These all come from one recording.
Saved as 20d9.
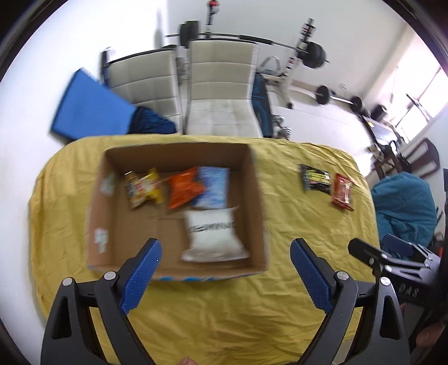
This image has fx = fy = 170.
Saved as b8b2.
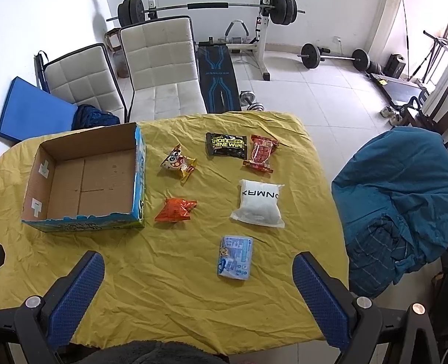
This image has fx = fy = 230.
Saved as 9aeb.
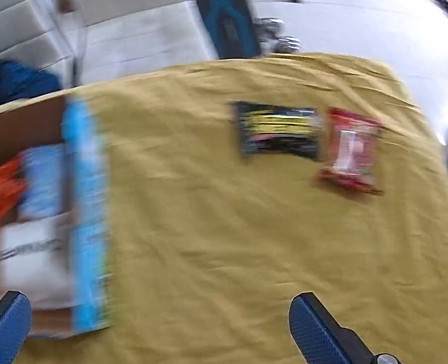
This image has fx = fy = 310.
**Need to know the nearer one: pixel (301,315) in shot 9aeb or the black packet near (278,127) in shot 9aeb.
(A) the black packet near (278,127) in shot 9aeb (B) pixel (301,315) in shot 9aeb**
(B) pixel (301,315) in shot 9aeb

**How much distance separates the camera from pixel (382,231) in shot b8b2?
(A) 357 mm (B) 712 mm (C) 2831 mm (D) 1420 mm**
(B) 712 mm

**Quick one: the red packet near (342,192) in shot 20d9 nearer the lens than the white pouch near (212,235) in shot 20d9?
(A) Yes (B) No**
(B) No

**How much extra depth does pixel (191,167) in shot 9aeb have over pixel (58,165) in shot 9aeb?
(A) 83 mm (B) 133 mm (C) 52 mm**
(C) 52 mm

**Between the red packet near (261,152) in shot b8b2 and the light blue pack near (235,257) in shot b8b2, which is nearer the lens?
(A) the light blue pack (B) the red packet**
(A) the light blue pack

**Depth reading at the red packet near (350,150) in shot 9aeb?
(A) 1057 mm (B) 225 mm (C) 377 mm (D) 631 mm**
(C) 377 mm

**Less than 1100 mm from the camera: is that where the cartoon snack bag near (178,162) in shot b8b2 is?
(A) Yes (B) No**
(A) Yes

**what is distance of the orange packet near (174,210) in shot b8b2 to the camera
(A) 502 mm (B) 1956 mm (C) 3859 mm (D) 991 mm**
(A) 502 mm

